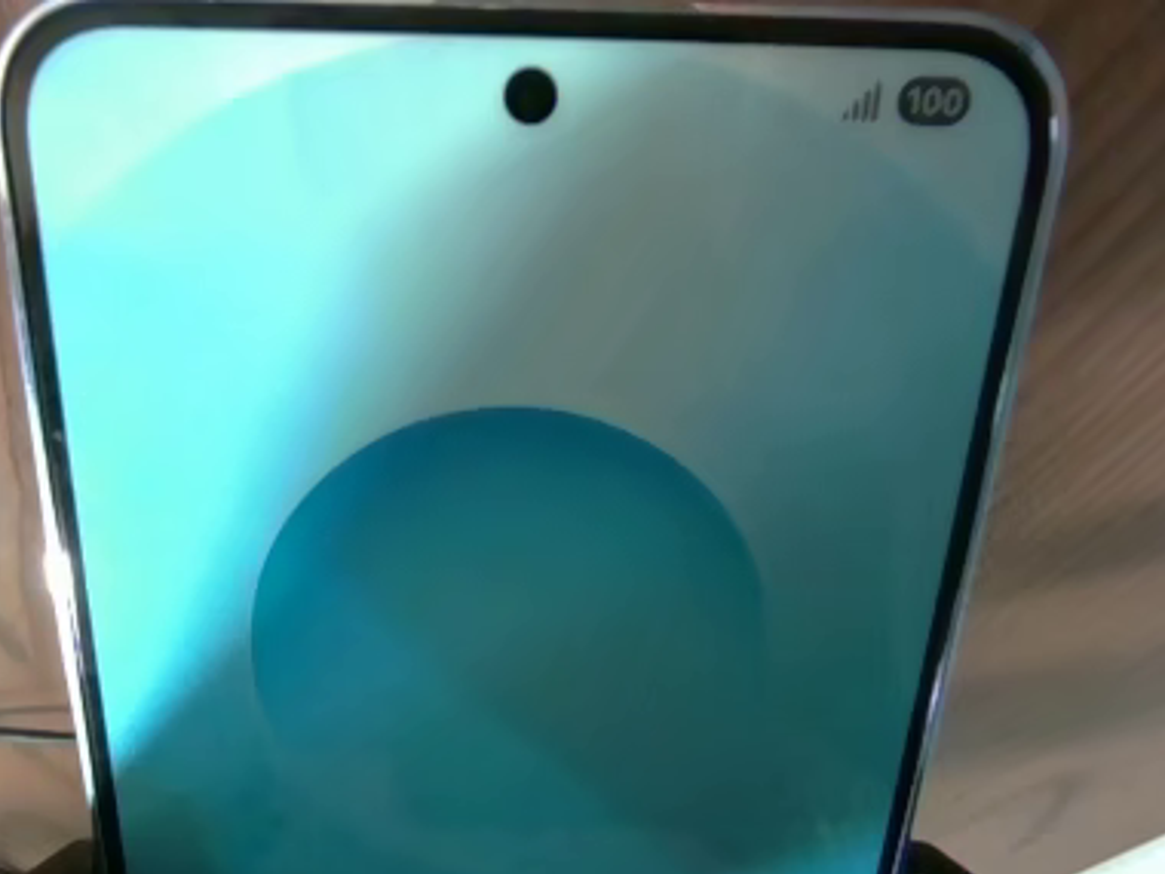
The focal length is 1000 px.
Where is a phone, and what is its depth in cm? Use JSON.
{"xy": [522, 295], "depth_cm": 6.8}
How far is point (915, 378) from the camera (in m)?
0.070
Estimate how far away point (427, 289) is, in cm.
6.8
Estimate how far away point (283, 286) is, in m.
0.068
